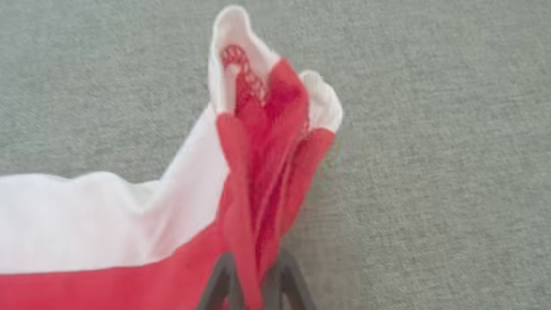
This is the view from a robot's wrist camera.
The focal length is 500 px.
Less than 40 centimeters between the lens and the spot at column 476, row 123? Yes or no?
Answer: yes
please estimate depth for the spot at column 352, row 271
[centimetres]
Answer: ~15.3 centimeters
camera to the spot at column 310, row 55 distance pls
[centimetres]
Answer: ~21.8 centimeters
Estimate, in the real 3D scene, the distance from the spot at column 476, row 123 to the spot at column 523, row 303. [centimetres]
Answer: ~7.2 centimeters
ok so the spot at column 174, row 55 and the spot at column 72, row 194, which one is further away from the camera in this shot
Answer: the spot at column 174, row 55
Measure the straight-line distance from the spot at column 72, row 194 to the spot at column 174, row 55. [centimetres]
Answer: ~8.1 centimeters
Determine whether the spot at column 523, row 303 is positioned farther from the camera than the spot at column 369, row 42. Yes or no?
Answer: no
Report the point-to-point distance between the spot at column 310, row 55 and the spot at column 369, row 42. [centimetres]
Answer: ~2.6 centimeters
